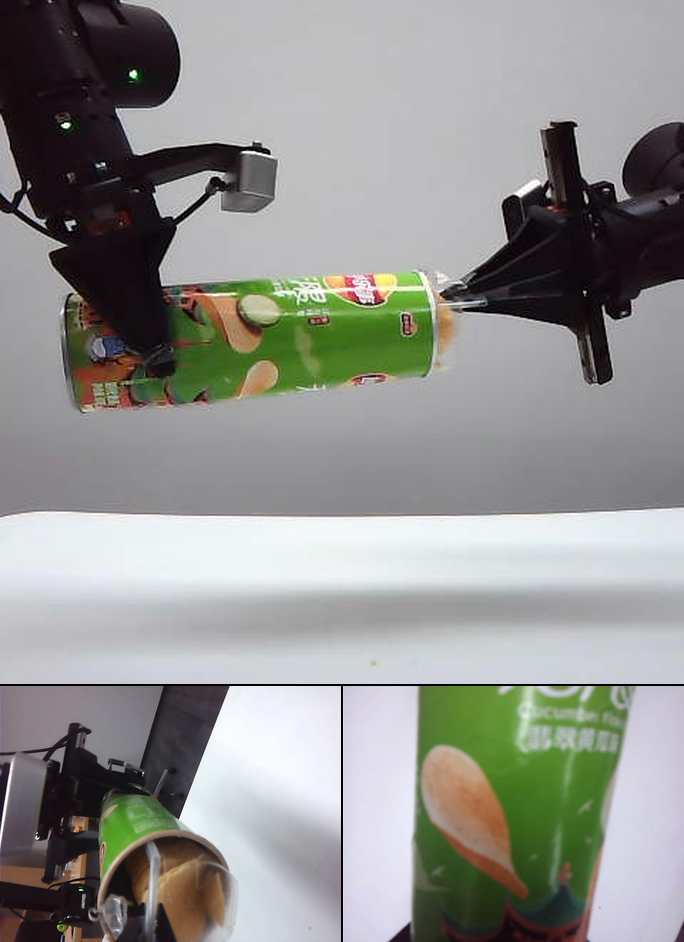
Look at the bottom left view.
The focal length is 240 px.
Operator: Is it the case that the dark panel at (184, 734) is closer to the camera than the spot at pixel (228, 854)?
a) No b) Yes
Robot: a)
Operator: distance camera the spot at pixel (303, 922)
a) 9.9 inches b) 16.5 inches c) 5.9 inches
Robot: a)
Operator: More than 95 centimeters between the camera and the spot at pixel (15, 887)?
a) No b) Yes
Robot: a)
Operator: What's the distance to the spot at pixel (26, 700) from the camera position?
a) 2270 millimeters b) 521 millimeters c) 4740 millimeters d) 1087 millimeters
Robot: a)
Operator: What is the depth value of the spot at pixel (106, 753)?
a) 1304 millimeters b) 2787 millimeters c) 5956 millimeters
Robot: b)
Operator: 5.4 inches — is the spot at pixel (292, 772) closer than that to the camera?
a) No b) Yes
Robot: a)
